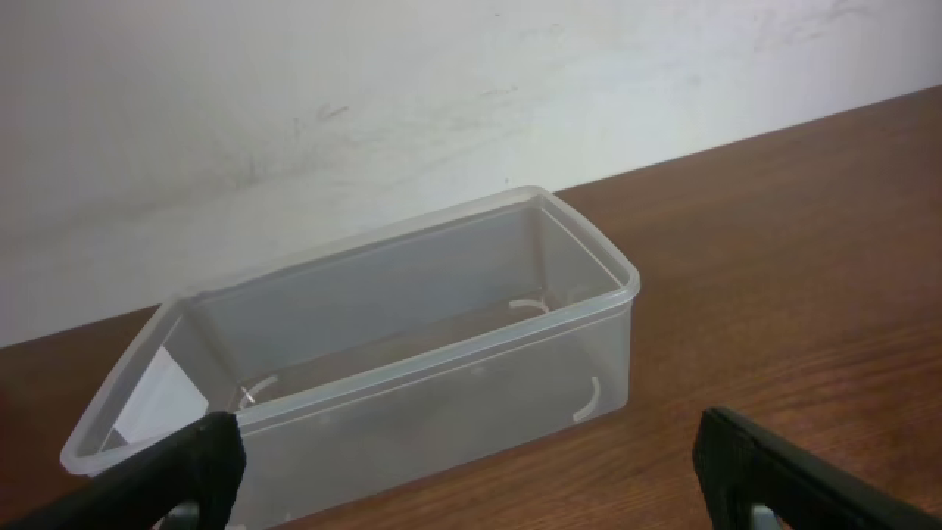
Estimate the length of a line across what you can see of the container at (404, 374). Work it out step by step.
Physical size ~ 30.3 cm
Opposite edges: (64, 463), (637, 276)
Size in pixels = sqrt((637 - 64)**2 + (463 - 276)**2) = 603 px
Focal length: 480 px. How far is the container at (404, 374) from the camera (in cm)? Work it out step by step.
Distance = focal length * physical size / size in pixels = 480 * 30.3 / 603 = 24.1 cm
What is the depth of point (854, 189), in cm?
48.9
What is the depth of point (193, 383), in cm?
35.6
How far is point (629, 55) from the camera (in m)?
0.586
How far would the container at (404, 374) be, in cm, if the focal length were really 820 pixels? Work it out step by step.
Distance = focal length * physical size / size in pixels = 820 * 30.3 / 603 = 41.2 cm
